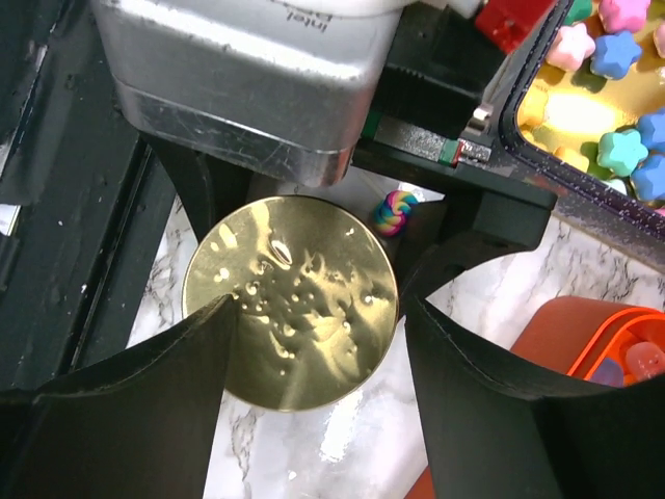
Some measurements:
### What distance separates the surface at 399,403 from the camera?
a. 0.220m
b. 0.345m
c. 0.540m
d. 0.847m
a

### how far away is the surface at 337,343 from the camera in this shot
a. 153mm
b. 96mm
a

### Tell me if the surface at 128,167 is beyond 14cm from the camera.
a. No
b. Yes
b

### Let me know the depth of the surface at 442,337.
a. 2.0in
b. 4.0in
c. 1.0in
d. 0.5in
b

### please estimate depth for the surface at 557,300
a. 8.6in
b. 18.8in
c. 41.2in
a

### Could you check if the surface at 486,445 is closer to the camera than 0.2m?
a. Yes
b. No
a

